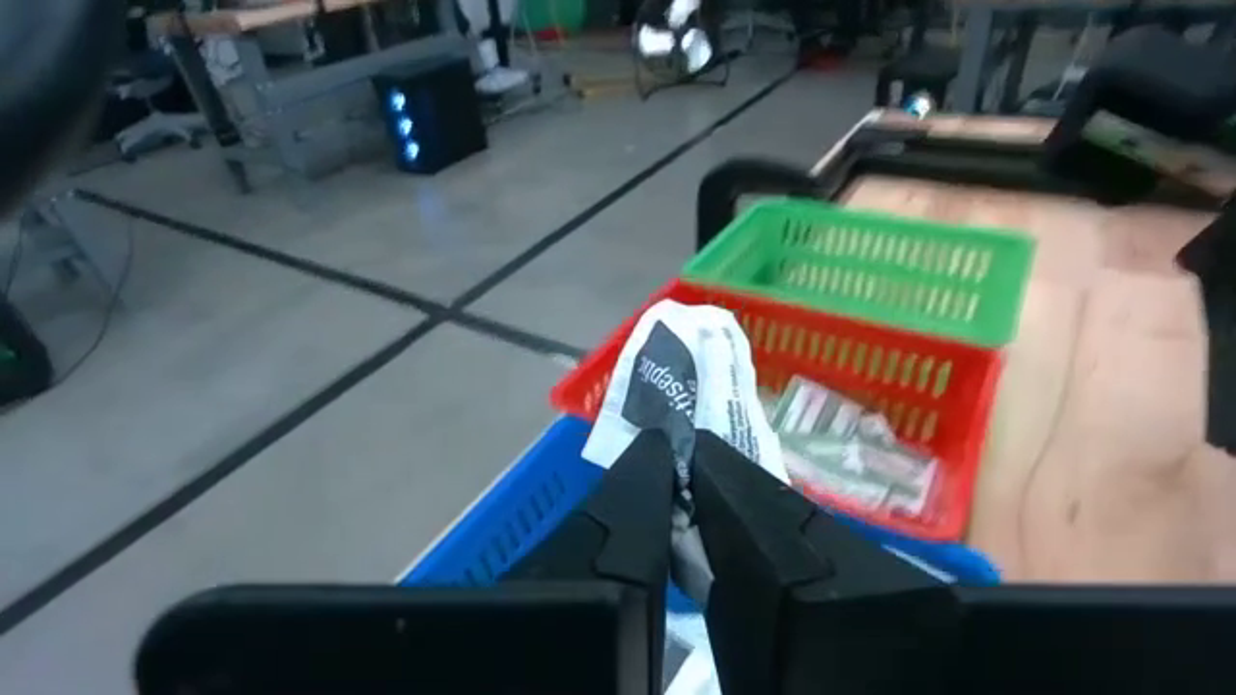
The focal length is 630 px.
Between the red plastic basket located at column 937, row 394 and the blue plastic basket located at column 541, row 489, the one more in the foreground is the blue plastic basket.
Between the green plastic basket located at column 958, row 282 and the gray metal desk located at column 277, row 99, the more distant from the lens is the gray metal desk.
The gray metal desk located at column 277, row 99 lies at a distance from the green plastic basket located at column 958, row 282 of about 329.1 cm.
